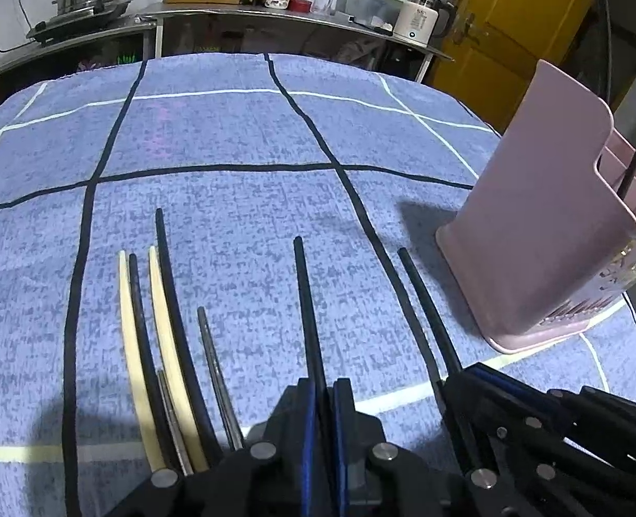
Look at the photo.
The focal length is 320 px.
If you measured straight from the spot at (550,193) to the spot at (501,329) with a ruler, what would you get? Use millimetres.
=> Around 79 millimetres.
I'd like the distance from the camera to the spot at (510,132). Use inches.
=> 5.6 inches.
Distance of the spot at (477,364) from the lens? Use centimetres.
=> Depth: 13.2 centimetres.
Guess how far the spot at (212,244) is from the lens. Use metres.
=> Maybe 0.155 metres.
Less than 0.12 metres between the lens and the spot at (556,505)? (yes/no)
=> Yes.
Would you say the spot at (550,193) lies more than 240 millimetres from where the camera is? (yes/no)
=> No.
